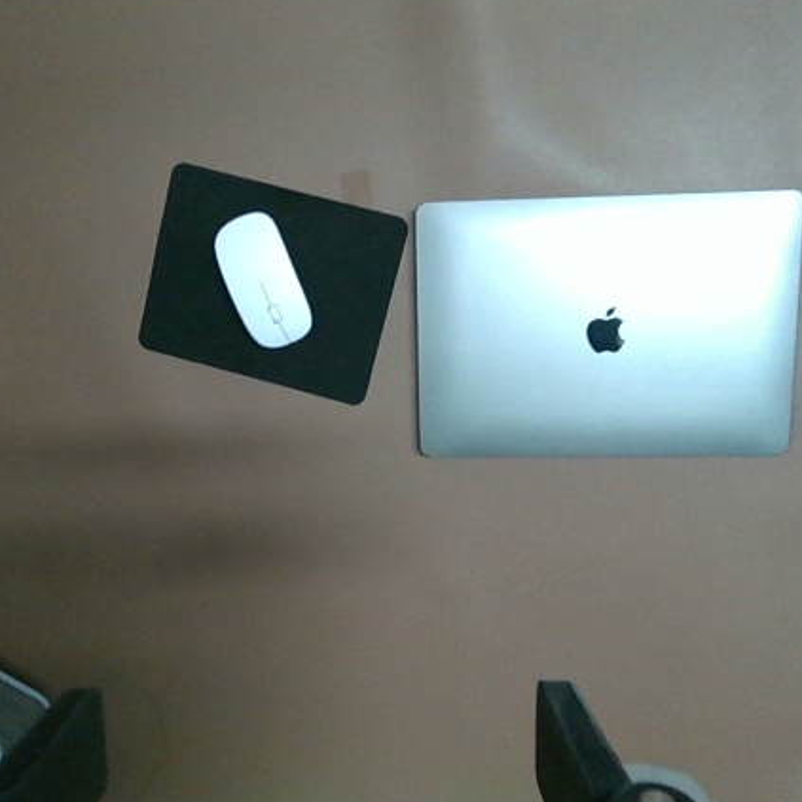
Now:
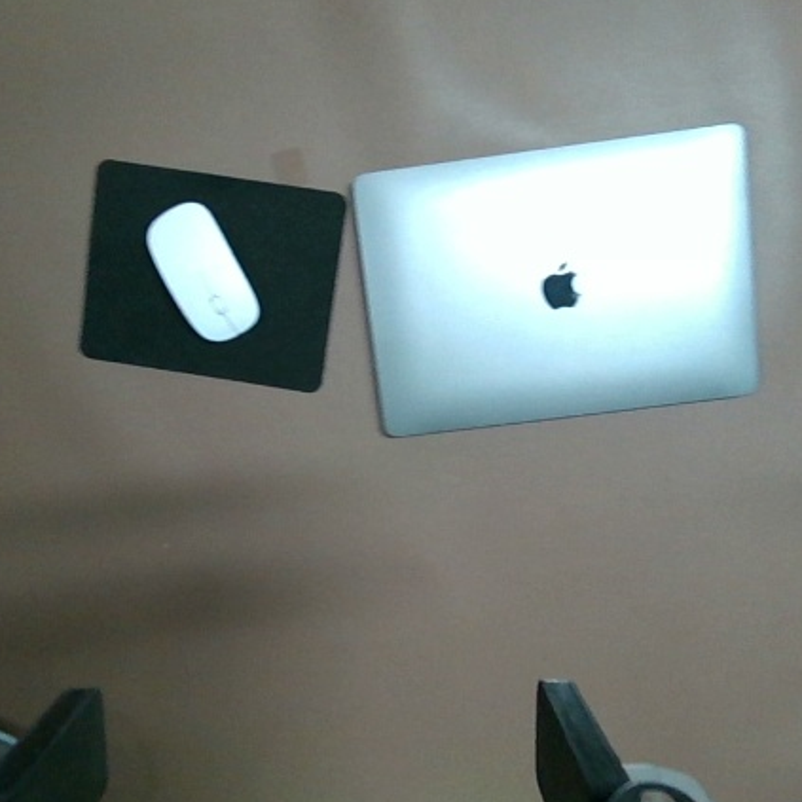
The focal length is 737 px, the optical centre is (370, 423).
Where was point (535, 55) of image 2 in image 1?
[607, 104]
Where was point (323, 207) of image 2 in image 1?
[385, 230]
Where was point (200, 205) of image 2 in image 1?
[267, 216]
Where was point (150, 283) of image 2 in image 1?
[213, 285]
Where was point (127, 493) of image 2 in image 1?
[169, 480]
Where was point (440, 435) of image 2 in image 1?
[473, 459]
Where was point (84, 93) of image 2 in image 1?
[168, 97]
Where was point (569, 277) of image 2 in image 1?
[616, 323]
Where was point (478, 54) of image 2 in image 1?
[552, 97]
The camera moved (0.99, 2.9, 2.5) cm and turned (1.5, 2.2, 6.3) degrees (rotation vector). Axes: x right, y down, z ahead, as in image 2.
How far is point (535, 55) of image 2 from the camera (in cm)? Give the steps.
Match in image 1: (607, 104)
Lens distortion: small
With the camera's turn undone = (607, 104) rotated by (-1.5, -2.2, -6.3) degrees = (539, 108)
Shift in y = 108 − 55 = 53 px
Pixels from centre = 108 − 423 = -315 px
Depth = (focal length × move down − pixels from centre × move ahead) / shift = (737 × 2.9 − (-315) × 2.5) / 53 = (2137.3 − (-787.5)) / 53 = 2924.8 / 53 = 55.2 cm
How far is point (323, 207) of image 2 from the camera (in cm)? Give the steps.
Match in image 1: (385, 230)
Lens distortion: small
With the camera's turn undone = (385, 230) rotated by (-1.5, -2.2, -6.3) degrees = (337, 251)
Shift in y = 251 − 207 = 44 px
Pixels from centre = 251 − 423 = -172 px
Depth = (focal length × move down − pixels from centre × move ahead) / shift = (737 × 2.9 − (-172) × 2.5) / 44 = (2137.3 − (-430)) / 44 = 2567.3 / 44 = 58.3 cm
